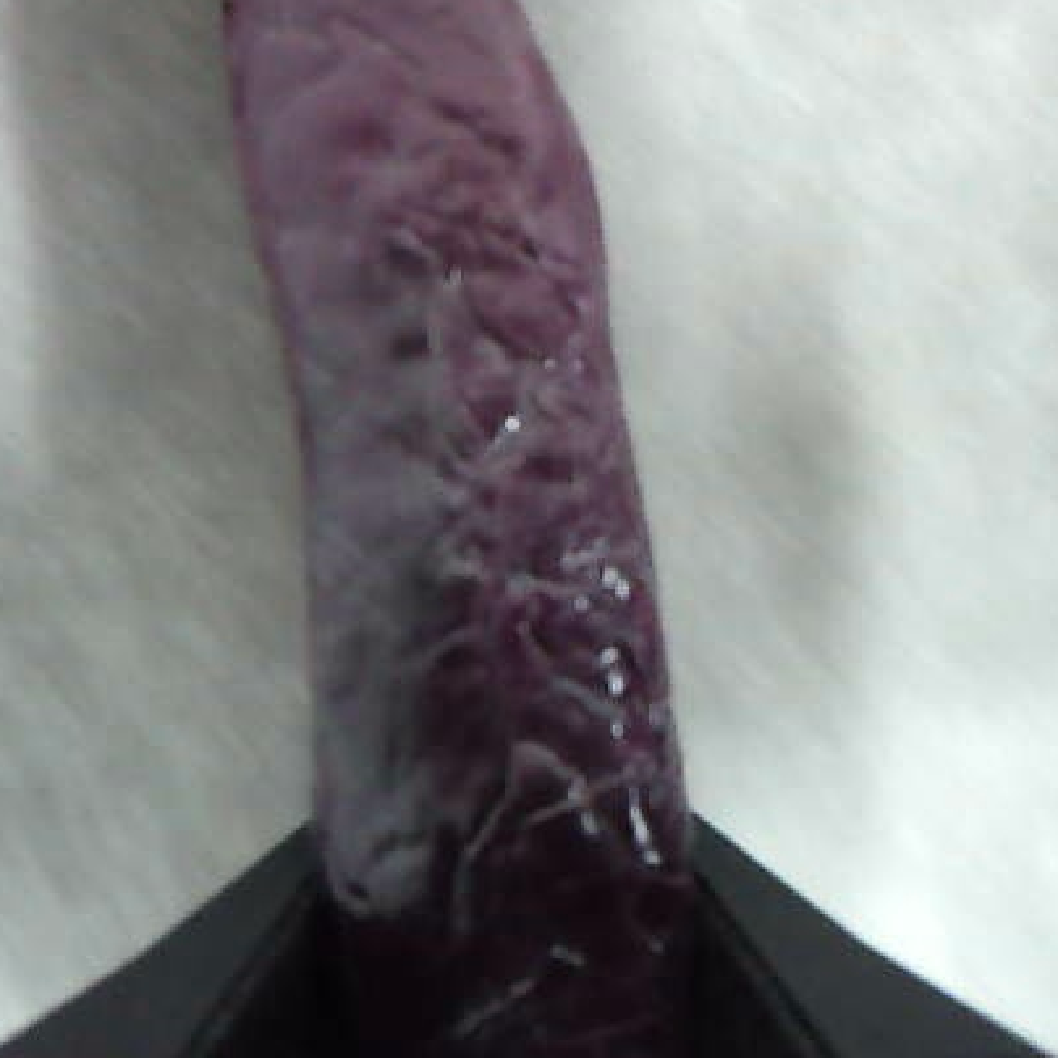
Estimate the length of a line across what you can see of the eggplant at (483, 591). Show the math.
Physical size: about 3.1 cm
Edge pixels: (309, 611), (652, 573)
Size in the image = sqrt((652 - 309)^2 + (611 - 573)^2) = 345 px
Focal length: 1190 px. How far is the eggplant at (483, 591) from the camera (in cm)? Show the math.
Depth = focal length * physical size / size in the image = 1190 * 3.1 / 345 = 10.7 cm
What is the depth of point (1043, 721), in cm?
15.4
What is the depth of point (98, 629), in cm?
14.6
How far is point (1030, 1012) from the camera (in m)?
0.157
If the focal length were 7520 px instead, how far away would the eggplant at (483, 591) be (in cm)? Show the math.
Depth = focal length * physical size / size in the image = 7520 * 3.1 / 345 = 67.6 cm
